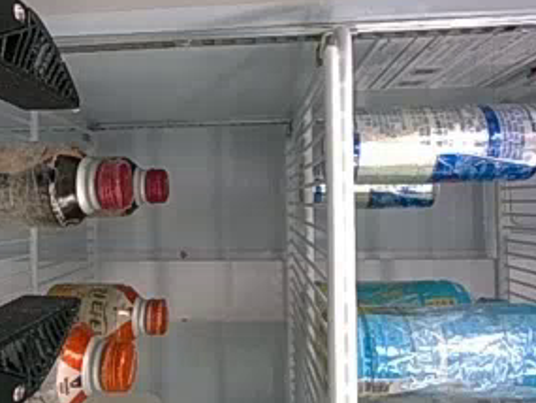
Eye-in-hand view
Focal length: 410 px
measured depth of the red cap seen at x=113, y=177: 30 centimetres
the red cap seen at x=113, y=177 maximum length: 3 centimetres
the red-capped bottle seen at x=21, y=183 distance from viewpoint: 28 centimetres
